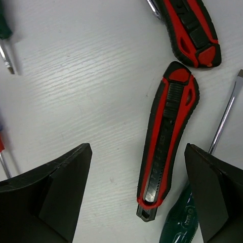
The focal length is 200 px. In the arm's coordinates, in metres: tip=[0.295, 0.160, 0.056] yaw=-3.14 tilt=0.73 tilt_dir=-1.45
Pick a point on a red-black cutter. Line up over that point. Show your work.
Red-black cutter: at (166, 147)
Where the gripper would land: (144, 133)
Gap right in the image: about 0.023 m
Gap up in the image: about -0.010 m
Image right, in the arm's axes = (cos(yaw), sin(yaw)) = (cos(-3.14), sin(-3.14)) = (-1.000, -0.002)
Image up, in the arm's axes = (-sin(yaw), cos(yaw)) = (0.002, -1.000)
Move = gap right * image right + gap up * image up = 0.023 * (-1.000, -0.002) + (-0.010) * (0.002, -1.000) = (-0.023, 0.010) m
Target = tip + move = (0.295, 0.160) + (-0.023, 0.010) = (0.272, 0.170) m
Distance to move = sqrt((-0.023)^2 + 0.010^2) = 0.025 m
Already lined up (within 0.02 m)? 0.025 >= 0.02, so no
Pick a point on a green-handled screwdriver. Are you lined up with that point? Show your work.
Green-handled screwdriver: at (179, 228)
Where the gripper would land: (144, 133)
Gap right in the image: about 0.036 m
Gap up in the image: about -0.089 m
Image right, in the arm's axes = (cos(yaw), sin(yaw)) = (cos(-3.14), sin(-3.14)) = (-1.000, -0.002)
Image up, in the arm's axes = (-sin(yaw), cos(yaw)) = (0.002, -1.000)
Move = gap right * image right + gap up * image up = 0.036 * (-1.000, -0.002) + (-0.089) * (0.002, -1.000) = (-0.036, 0.089) m
Target = tip + move = (0.295, 0.160) + (-0.036, 0.089) = (0.259, 0.249) m
Distance to move = sqrt((-0.036)^2 + 0.089^2) = 0.096 m
Lined up (within 0.02 m)? 0.096 >= 0.02, so no
